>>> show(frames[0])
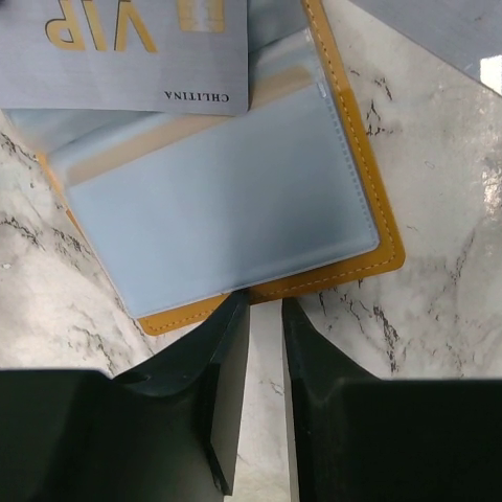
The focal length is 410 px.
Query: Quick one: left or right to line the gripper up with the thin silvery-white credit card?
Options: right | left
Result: left
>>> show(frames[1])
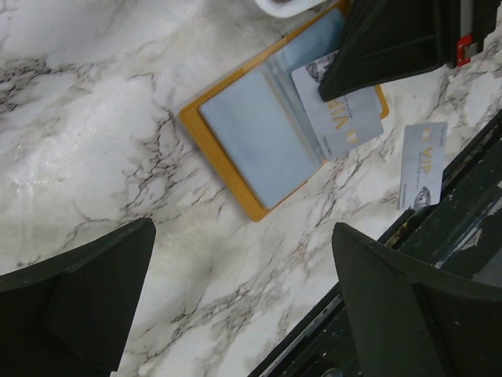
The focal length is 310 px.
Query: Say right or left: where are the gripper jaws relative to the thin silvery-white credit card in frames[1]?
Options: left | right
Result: left
